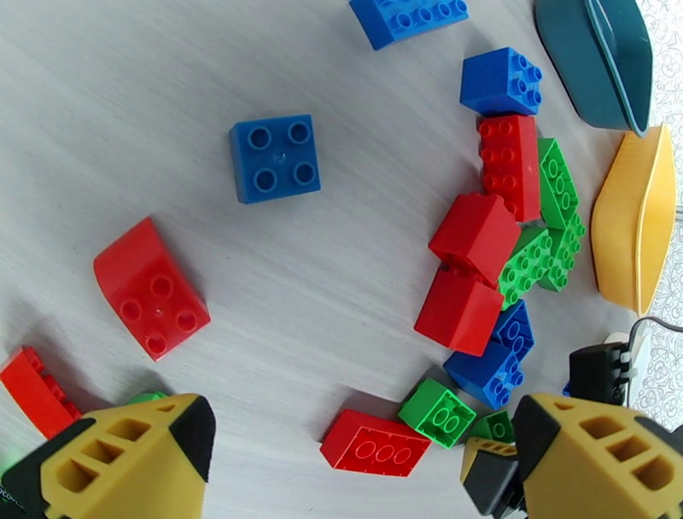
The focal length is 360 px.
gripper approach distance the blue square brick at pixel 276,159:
7.9 cm
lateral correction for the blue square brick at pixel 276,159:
left
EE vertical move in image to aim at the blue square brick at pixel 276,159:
up
